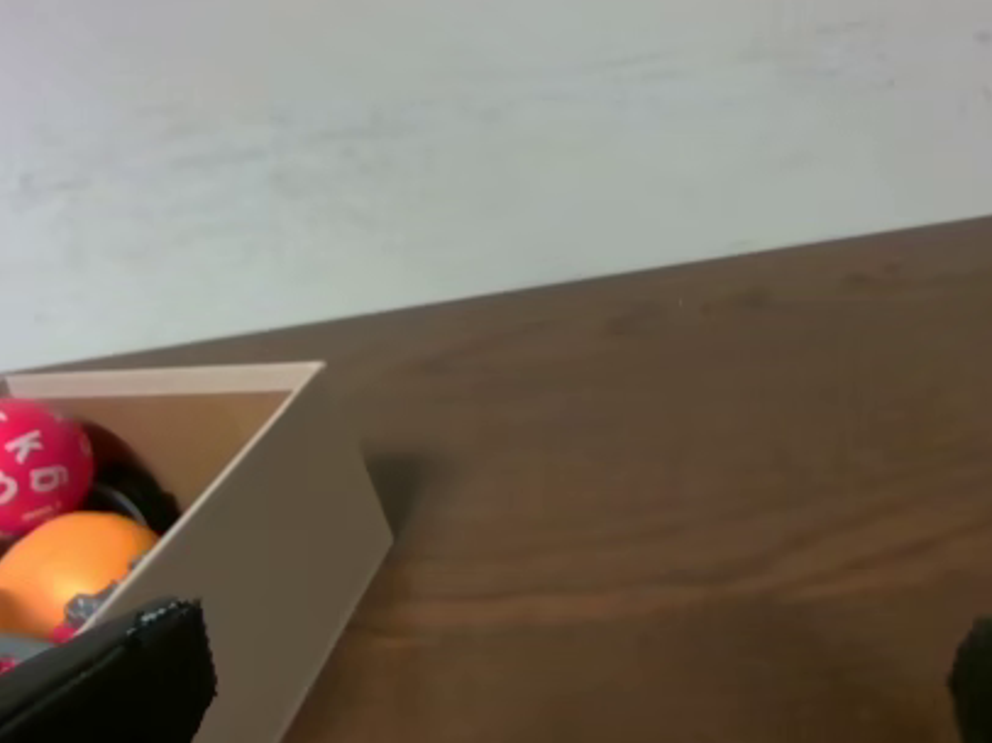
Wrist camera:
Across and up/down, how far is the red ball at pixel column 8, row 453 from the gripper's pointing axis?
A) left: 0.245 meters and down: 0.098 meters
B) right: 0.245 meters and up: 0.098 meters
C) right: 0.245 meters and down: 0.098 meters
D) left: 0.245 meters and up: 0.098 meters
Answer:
A
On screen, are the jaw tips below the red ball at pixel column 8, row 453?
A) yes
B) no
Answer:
A
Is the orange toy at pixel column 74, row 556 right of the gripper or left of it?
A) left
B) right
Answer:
A
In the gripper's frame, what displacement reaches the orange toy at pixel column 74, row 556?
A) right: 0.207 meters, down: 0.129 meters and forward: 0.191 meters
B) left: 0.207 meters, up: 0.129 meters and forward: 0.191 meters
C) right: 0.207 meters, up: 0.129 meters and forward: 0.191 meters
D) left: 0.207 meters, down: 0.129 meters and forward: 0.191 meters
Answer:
D
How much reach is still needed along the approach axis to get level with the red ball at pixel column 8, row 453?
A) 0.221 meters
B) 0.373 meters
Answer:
A
